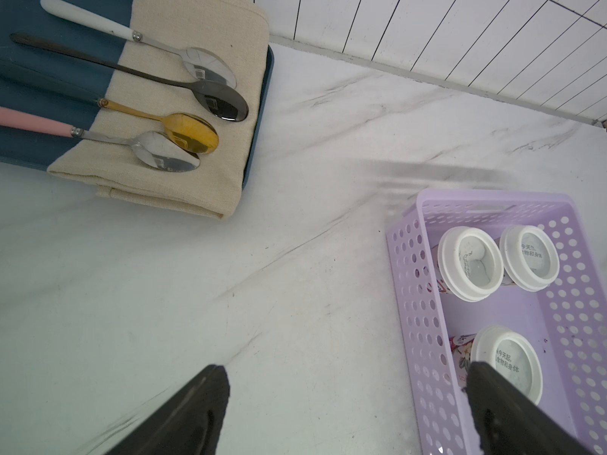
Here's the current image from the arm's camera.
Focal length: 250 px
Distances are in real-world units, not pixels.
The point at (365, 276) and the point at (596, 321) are 293 mm apart.
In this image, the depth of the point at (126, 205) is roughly 258 mm.
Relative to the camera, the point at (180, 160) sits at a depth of 263 mm.
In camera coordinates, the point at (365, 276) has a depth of 288 mm.
